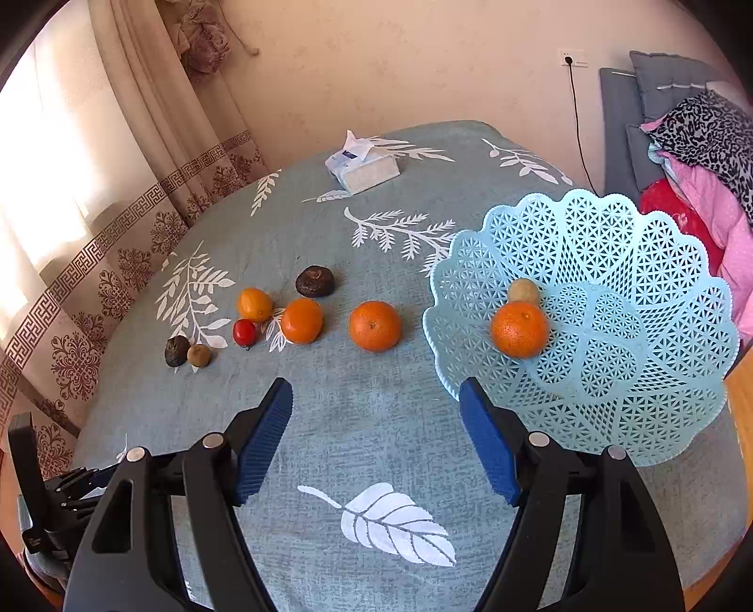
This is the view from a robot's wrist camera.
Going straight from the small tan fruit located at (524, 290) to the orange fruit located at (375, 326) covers 11.2 centimeters.
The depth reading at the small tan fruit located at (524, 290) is 18.7 centimeters.
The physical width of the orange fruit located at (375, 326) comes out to 4.0 centimeters.
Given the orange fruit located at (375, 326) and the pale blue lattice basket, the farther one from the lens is the orange fruit.
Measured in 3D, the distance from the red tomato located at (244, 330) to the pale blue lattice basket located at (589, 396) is 29.9 centimeters.
